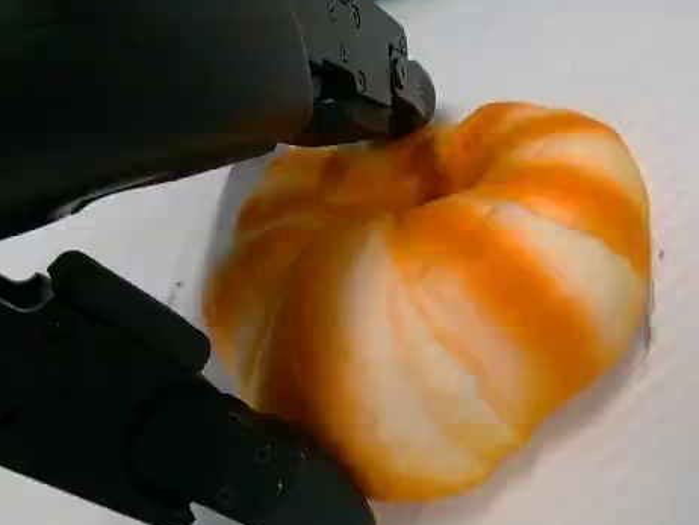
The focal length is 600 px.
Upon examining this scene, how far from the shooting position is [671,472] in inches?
4.94

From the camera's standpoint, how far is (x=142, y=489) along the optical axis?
0.087m

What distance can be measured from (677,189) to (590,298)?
60 millimetres

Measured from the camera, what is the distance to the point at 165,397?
0.088 meters

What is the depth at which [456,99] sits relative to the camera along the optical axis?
7.77 inches

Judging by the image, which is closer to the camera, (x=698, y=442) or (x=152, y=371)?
(x=152, y=371)

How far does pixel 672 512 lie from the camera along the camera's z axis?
0.400 ft

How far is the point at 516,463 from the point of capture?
0.138 m

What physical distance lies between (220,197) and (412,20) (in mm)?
97

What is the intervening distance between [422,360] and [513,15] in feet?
0.476

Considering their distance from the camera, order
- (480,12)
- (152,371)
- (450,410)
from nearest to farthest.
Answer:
(152,371) < (450,410) < (480,12)

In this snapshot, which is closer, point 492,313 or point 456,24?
point 492,313

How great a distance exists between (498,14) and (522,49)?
2.0 centimetres

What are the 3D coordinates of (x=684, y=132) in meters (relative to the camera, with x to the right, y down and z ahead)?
(0.088, -0.034, 0.160)

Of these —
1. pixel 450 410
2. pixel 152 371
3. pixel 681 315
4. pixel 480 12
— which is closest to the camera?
pixel 152 371

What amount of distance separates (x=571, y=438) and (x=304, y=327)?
0.221 ft

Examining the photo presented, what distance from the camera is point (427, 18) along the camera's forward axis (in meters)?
0.221

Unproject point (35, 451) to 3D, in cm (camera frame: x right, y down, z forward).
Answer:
(-4.3, 2.6, 7.8)

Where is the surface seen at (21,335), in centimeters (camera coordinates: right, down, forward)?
(-4.3, 1.0, 7.7)

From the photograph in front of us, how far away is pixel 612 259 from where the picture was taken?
117 mm

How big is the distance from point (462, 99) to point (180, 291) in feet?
0.380

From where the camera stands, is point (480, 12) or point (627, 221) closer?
point (627, 221)

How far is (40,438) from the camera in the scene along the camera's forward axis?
0.078m
